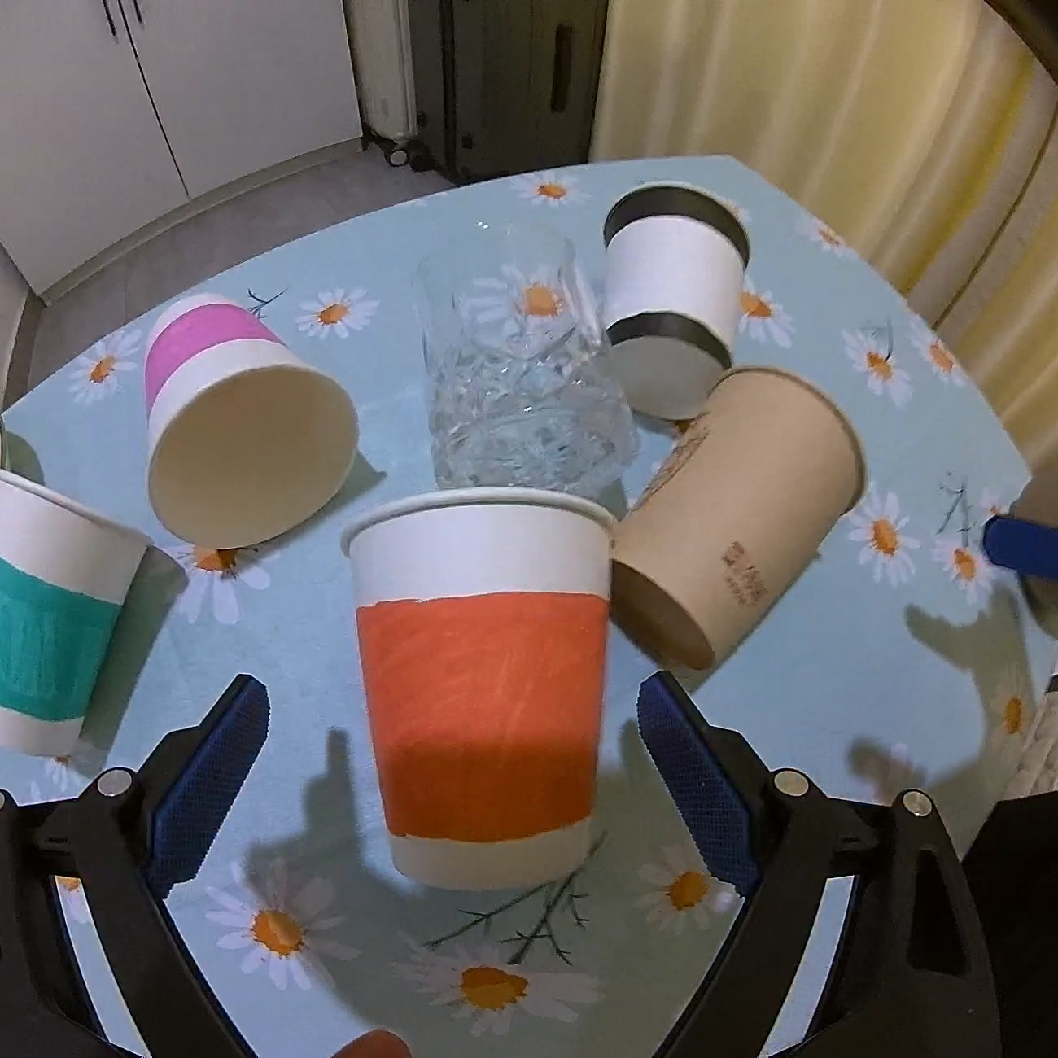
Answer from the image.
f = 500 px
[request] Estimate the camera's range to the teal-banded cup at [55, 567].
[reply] 12.2 cm.
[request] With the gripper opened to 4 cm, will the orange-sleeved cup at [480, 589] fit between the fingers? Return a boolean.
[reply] False
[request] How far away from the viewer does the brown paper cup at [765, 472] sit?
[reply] 12.4 cm.
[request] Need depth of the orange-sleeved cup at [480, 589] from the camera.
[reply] 10.7 cm.
